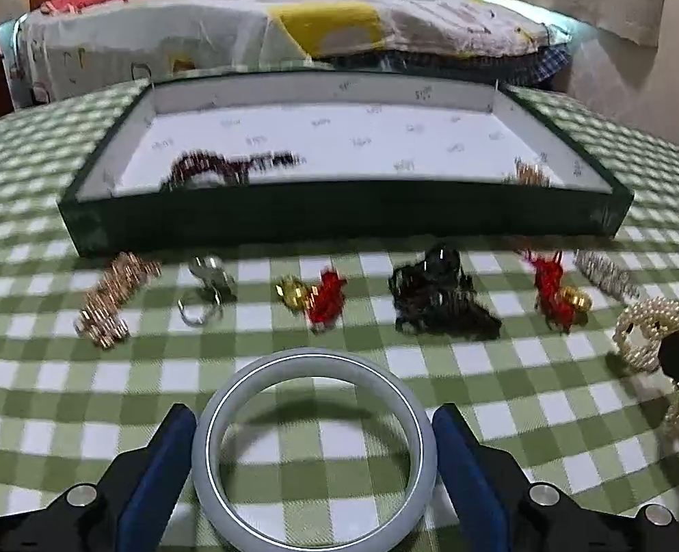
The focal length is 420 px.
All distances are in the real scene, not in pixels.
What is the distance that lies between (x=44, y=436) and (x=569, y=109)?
1.974ft

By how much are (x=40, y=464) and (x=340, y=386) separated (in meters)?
0.12

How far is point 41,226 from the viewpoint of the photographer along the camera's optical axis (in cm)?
21.6

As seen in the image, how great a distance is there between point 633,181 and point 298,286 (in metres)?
0.35

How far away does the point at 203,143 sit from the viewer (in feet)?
0.96

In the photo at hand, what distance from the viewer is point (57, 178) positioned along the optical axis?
263 mm

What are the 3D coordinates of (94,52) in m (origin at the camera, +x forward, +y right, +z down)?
(0.856, -0.627, -0.603)

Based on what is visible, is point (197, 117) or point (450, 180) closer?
point (450, 180)

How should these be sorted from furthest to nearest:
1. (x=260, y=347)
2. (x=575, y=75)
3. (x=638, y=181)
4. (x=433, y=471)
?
(x=575, y=75), (x=638, y=181), (x=260, y=347), (x=433, y=471)

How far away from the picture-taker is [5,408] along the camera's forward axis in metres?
0.12

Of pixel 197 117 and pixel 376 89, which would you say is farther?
pixel 376 89

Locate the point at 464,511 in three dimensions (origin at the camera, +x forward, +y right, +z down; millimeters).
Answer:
(79, 28, 51)

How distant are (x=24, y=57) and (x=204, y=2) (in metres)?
1.60

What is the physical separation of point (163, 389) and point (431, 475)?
99mm

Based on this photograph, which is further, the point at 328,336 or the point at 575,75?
the point at 575,75

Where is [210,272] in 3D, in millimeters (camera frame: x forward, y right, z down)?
(174, -55, -2)

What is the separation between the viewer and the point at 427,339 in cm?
16.9

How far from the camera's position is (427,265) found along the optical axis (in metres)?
0.19

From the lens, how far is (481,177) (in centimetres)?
27.8

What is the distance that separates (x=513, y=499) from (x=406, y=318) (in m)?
0.11

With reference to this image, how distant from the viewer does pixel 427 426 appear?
118 millimetres

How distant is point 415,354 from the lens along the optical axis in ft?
0.54

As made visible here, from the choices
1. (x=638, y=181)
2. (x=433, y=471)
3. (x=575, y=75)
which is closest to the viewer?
(x=433, y=471)
